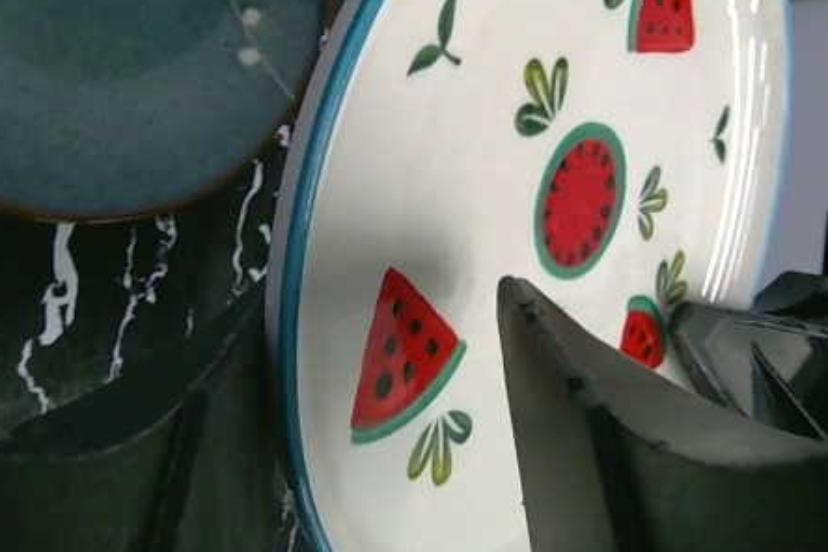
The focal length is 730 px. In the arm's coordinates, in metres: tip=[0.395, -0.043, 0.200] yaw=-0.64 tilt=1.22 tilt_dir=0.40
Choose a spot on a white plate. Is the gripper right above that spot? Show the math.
White plate: pixel (420, 170)
Spot straight below the gripper: (399, 285)
Offset right in the image ≈ -0.013 m (measured in the arm's xy plane; from this camera angle, the point appears right of the landing spot)
Offset up in the image ≈ 0.022 m
Image right, in the arm's axes = (cos(yaw), sin(yaw)) = (cos(-0.64), sin(-0.64)) = (0.802, -0.597)
Image up, in the arm's axes = (-sin(yaw), cos(yaw)) = (0.597, 0.802)
Move = offset right · image right + offset up · image up = -0.013 · (0.802, -0.597) + 0.022 · (0.597, 0.802) = (0.003, 0.025) m
Target = tip + move = (0.395, -0.043) + (0.003, 0.025) = (0.398, -0.018) m
Distance to move = √(0.003² + 0.025²) = 0.025 m
Lined up (within 0.02 m)? 0.025 ≥ 0.02, so no
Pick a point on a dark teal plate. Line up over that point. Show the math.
Dark teal plate: pixel (40, 40)
Spot straight below the gripper: (399, 285)
Offset right in the image ≈ -0.002 m
Offset up in the image ≈ 0.075 m
Image right, in the arm's axes = (cos(yaw), sin(yaw)) = (cos(-0.64), sin(-0.64)) = (0.802, -0.597)
Image up, in the arm's axes = (-sin(yaw), cos(yaw)) = (0.597, 0.802)
Move = offset right · image right + offset up · image up = -0.002 · (0.802, -0.597) + 0.075 · (0.597, 0.802) = (0.043, 0.061) m
Target = tip + move = (0.395, -0.043) + (0.043, 0.061) = (0.438, 0.018) m
Distance to move = √(0.043² + 0.061²) = 0.075 m
Lined up to begin with (within 0.02 m)? 0.075 ≥ 0.02, so no
